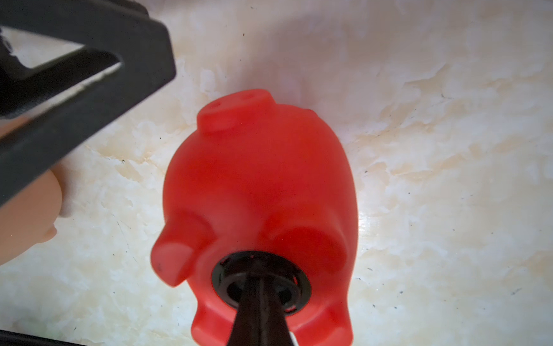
[request] Please tell me the depth of the red piggy bank at (x=259, y=179) as seen from the camera.
[reply] Roughly 0.083 m
[request] Checking: how far is the red piggy bank at (x=259, y=179) from the black plug at (x=223, y=280)?
[reply] Roughly 0.044 m
[request] How far away does the black plug at (x=223, y=280) sit from the point where this was shot?
[reply] Roughly 0.090 m
[request] Distance of point (x=478, y=191) from the lens?
[reply] Roughly 0.169 m
[request] Depth to point (x=165, y=141), please.
[reply] Roughly 0.182 m
[request] Which of point (x=415, y=176) and point (x=321, y=173) is at the greater distance from the camera?
[reply] Point (x=415, y=176)
